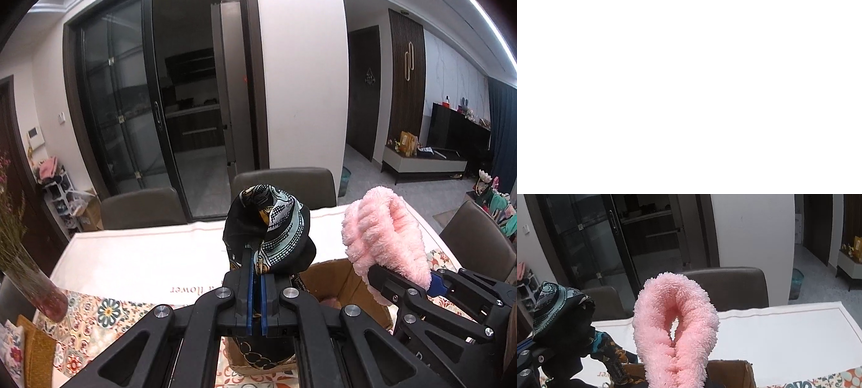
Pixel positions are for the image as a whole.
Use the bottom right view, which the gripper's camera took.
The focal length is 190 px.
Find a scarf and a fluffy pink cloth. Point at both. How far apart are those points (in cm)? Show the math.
Scarf: pixel (561, 306), depth ≈ 11.7 cm
Fluffy pink cloth: pixel (677, 340), depth ≈ 10.7 cm
Difference in the image plane ≈ 8.6 cm
Depth difference = 11.7 − 10.7 = 1.0 cm
Total distance = √(difference in the image plane² + depth difference²) = √(8.6² + 1.0²) = 8.7 cm
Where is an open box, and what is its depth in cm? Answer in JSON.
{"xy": [736, 374], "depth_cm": 31.3}
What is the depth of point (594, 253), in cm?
157.4
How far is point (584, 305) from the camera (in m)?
0.132
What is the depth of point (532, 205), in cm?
115.4
